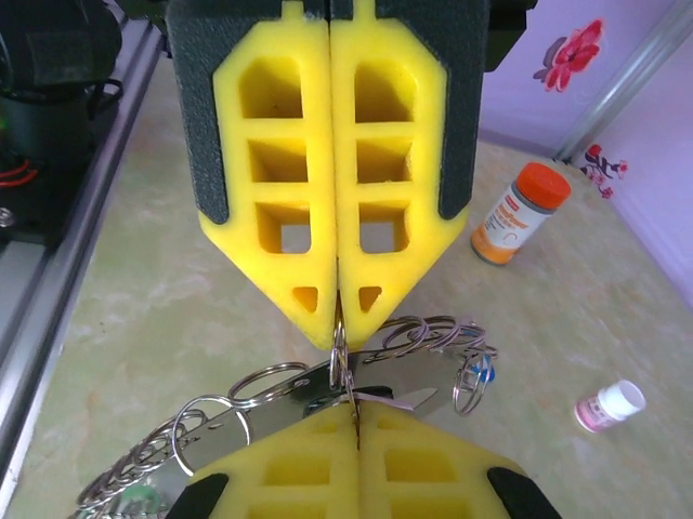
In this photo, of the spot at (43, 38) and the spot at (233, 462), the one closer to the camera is the spot at (233, 462).
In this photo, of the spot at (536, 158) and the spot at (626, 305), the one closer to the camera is the spot at (626, 305).
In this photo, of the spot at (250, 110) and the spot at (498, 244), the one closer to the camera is the spot at (250, 110).
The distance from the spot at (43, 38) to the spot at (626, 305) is 62.5 centimeters.
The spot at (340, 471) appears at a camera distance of 6.4 centimeters.
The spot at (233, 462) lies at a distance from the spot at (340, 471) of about 1.8 centimeters.
